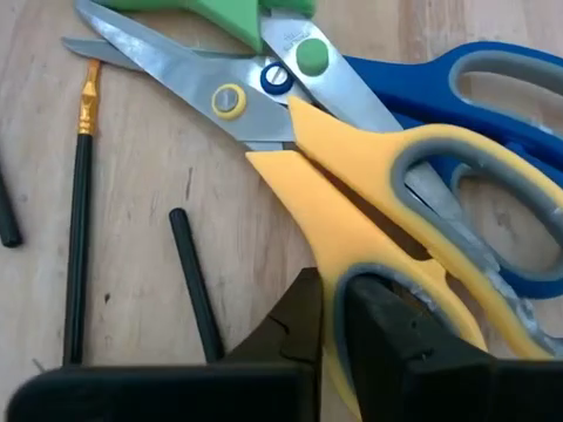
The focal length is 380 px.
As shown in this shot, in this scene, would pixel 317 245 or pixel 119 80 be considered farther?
pixel 119 80

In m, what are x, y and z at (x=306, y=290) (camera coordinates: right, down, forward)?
(0.006, 0.019, 0.089)

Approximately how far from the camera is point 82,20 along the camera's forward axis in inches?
4.82

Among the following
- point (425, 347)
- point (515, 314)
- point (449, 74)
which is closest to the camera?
point (425, 347)

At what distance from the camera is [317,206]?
0.095 m

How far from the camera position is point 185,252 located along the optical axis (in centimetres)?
9.9

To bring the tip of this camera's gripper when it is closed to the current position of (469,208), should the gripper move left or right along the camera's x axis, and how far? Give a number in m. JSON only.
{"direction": "right", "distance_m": 0.039}

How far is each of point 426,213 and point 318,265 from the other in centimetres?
2.9

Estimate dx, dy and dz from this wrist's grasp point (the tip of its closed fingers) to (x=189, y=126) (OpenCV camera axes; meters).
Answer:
(-0.041, -0.045, 0.003)

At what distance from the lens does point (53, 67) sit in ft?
0.388

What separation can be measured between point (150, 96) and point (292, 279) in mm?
69

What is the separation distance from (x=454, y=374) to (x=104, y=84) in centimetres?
11.8

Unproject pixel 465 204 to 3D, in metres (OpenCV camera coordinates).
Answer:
(0.052, -0.002, 0.106)

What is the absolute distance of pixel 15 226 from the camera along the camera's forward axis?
0.342 feet

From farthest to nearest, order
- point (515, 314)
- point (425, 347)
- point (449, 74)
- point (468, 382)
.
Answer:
1. point (449, 74)
2. point (515, 314)
3. point (425, 347)
4. point (468, 382)

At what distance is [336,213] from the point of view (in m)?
0.094

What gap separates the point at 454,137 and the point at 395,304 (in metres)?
0.044

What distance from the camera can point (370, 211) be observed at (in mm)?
97

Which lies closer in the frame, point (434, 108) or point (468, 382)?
point (468, 382)

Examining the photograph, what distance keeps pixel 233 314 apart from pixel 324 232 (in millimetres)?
31

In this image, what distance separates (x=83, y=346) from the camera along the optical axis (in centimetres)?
9.7

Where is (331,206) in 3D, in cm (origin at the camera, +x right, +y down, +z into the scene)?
(1.2, -0.1, 9.4)

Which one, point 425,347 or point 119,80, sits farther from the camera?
point 119,80

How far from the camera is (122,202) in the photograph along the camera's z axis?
0.107 meters

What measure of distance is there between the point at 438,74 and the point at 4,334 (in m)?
0.135

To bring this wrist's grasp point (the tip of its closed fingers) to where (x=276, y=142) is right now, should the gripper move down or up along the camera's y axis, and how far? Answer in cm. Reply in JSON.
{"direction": "up", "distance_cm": 3.9}

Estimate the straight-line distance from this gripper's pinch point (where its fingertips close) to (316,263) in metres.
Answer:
0.017
